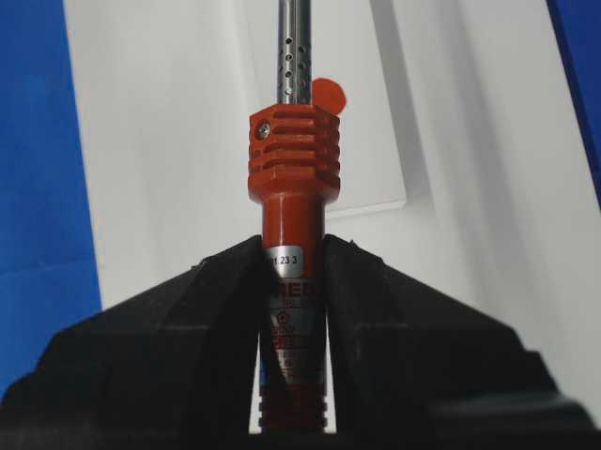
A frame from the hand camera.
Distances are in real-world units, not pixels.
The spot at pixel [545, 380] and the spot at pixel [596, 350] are 204 mm apart.
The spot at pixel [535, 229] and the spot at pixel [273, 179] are 154 mm apart.
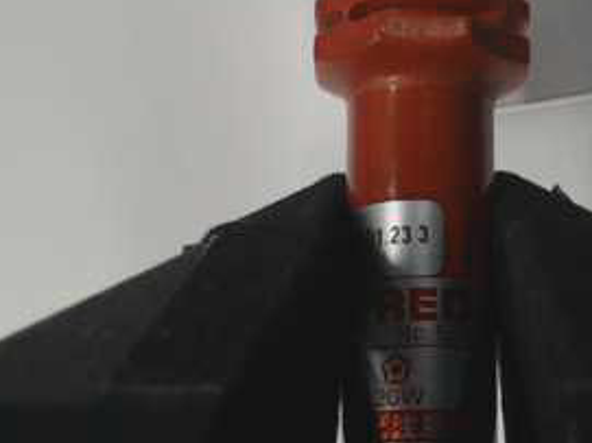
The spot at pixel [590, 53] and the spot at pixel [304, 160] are 49 mm apart.
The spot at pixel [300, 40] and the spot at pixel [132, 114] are 28 mm apart.
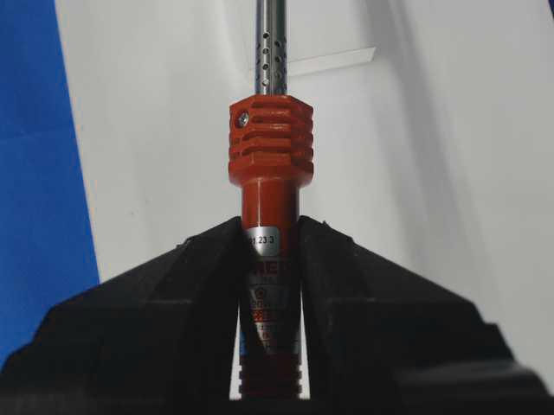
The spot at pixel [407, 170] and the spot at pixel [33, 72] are 183 mm apart.
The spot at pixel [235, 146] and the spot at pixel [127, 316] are 84 mm apart.
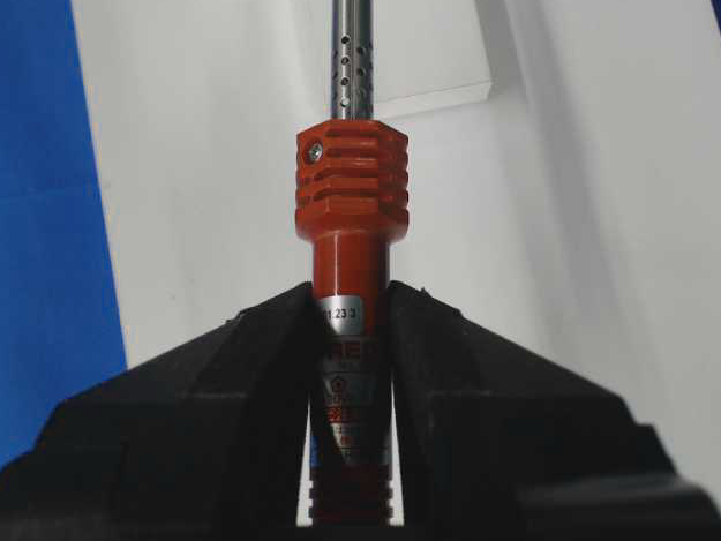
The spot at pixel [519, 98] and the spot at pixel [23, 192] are 180 mm apart.
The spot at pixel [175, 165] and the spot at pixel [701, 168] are 179 mm apart.
